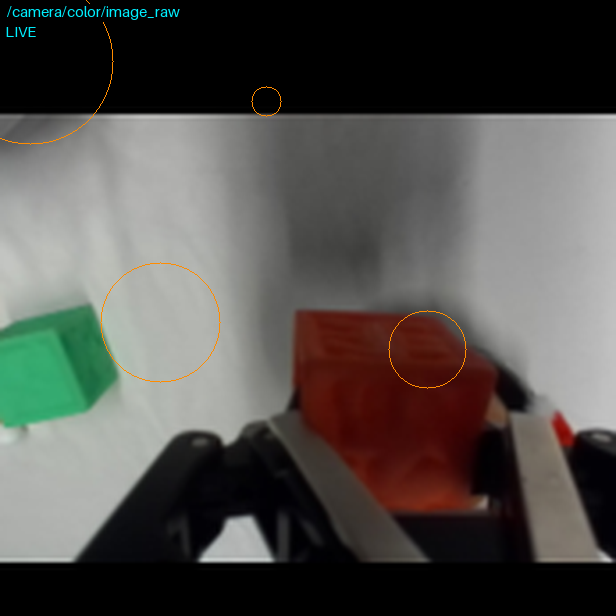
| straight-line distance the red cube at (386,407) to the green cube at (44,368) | 0.210 m. |
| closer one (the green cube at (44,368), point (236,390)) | The green cube at (44,368). |
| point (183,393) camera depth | 0.295 m. |
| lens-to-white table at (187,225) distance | 0.269 m. |
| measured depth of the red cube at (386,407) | 0.113 m. |
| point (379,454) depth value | 0.115 m. |
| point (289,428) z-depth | 0.107 m. |
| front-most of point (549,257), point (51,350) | Point (51,350). |
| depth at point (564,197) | 0.276 m. |
